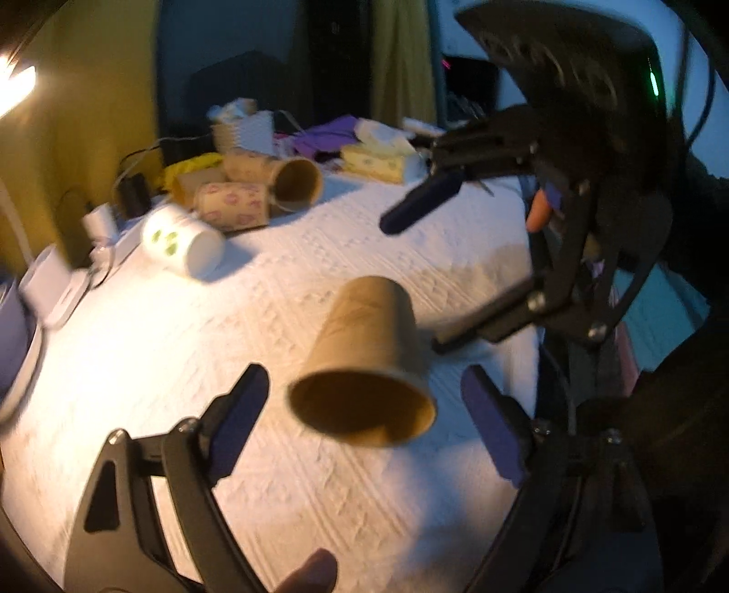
### How far back from the lens is the surface at (182, 299)?
~23.4 cm

### Estimate the camera's range to the surface at (303, 518).
~11.1 cm

### For my depth test, please say which of the surface at (448, 160) and the surface at (496, 405) is the farther object.
The surface at (448, 160)

### How much distance lies between the surface at (481, 477) and the surface at (448, 160), point to point?
~18.7 cm

### How far is the surface at (481, 477) from where the picture was taken?
~12.5 cm

### How much farther into the scene does the surface at (233, 79) lie than the surface at (356, 483)?
~40.2 cm

### What's the 3D distance the surface at (233, 79) to the surface at (303, 518)?
~88.3 cm

### Please give distance of the surface at (182, 299) from the surface at (356, 483).
~22.7 cm

